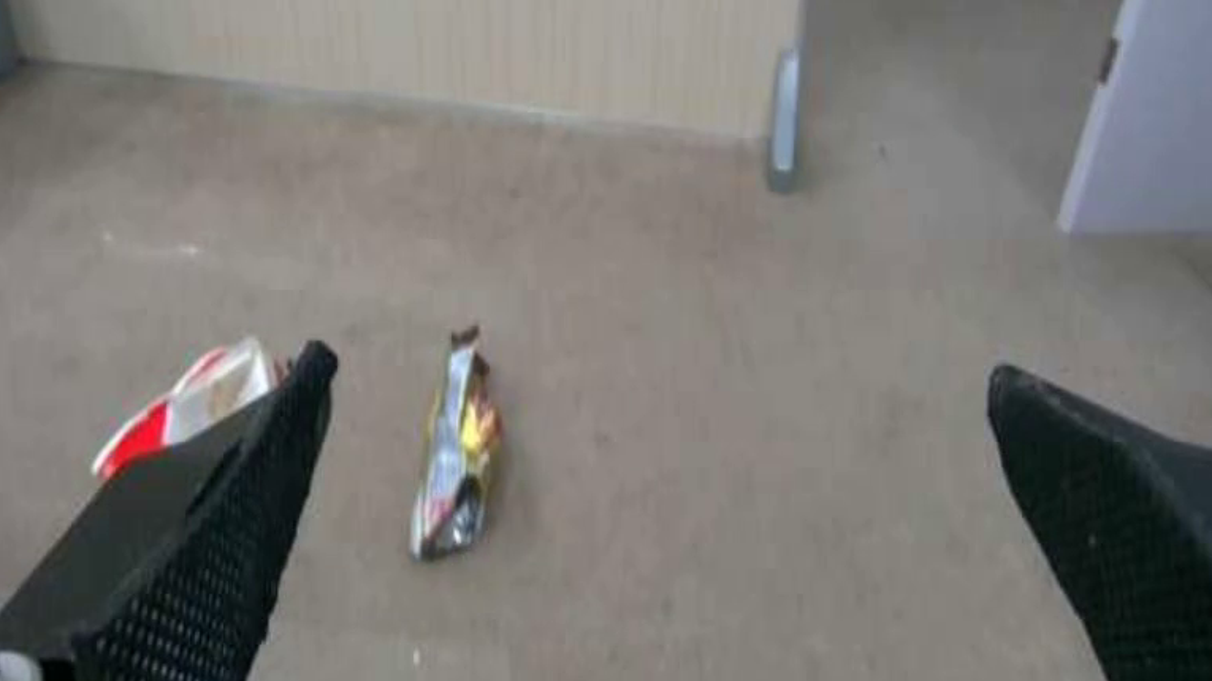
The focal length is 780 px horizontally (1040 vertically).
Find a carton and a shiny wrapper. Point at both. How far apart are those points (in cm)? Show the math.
Carton: at (184, 403), depth ≈ 64.0 cm
Shiny wrapper: at (460, 450), depth ≈ 67.0 cm
Gap in the image plane ≈ 22.5 cm
Depth gap = 67.0 - 64.0 = 3.0 cm
Distance = sqrt(gap in the image plane^2 + depth gap^2) = sqrt(22.5^2 + 3.0^2) = 22.7 cm
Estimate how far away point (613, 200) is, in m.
1.058
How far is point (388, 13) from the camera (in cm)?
118.6
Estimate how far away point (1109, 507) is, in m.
0.096
